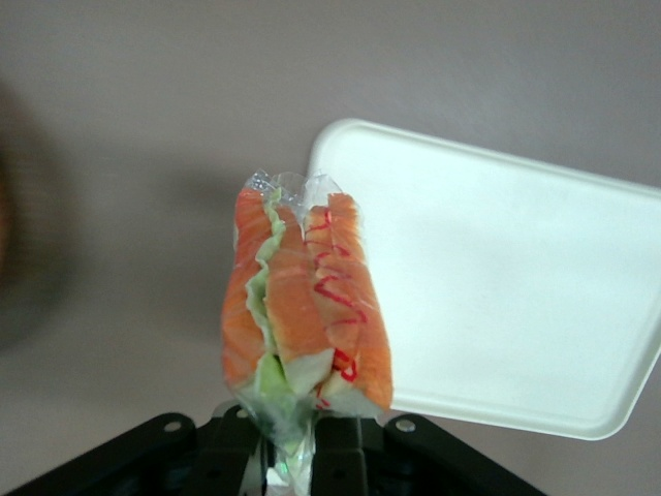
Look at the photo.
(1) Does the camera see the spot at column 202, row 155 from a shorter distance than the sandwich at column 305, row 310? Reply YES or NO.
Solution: NO
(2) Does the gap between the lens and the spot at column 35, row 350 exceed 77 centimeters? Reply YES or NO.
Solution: NO
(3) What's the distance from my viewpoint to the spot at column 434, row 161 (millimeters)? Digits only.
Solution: 359
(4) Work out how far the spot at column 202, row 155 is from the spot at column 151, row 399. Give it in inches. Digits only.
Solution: 10.1
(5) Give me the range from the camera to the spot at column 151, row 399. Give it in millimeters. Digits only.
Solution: 415
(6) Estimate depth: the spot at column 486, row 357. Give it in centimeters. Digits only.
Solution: 41.2
